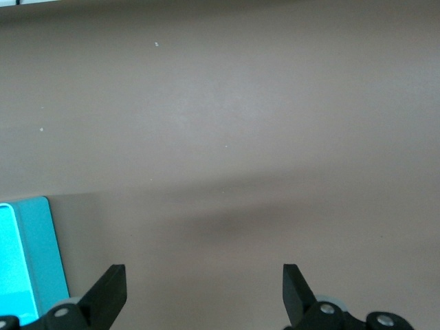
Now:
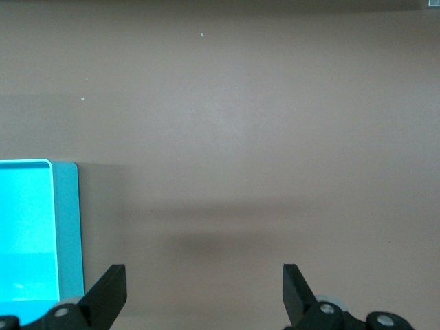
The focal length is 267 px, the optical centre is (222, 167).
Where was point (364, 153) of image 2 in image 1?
[344, 148]
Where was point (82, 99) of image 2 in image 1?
[41, 129]
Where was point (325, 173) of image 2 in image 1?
[305, 174]
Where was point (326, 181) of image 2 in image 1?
[307, 183]
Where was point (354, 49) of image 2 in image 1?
[321, 38]
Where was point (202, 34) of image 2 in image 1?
[156, 43]
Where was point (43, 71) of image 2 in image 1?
out of view
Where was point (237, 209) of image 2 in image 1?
[218, 222]
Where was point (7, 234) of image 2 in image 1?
out of view
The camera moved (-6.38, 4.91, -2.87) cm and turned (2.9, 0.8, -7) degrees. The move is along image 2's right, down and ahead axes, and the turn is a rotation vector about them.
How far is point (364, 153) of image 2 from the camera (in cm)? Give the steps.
In image 1: (344, 148)
Lens distortion: small
Corrected for the turn = (344, 148) rotated by (-2.9, -0.8, 7) degrees = (340, 176)
Disparity in x = 340 - 364 = -24 px
Pixels from centre = 340 - 222 = 118 px
Depth = (focal length * move right - pixels from centre * move ahead) / disparity = (267 * (-6.38) - 118 * (-2.87)) / (-24) = (-1703.46 - (-338.66)) / (-24) = -1364.8 / (-24) = 56.9 cm
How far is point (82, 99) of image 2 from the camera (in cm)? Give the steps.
In image 1: (41, 129)
Lens distortion: small
Corrected for the turn = (41, 129) rotated by (-2.9, -0.8, 7) degrees = (42, 120)
Disparity in x = 42 - 82 = -40 px
Pixels from centre = 42 - 222 = -180 px
Depth = (focal length * move right - pixels from centre * move ahead) / disparity = (267 * (-6.38) - (-180) * (-2.87)) / (-40) = (-1703.46 - 516.6) / (-40) = -2220.06 / (-40) = 55.5 cm
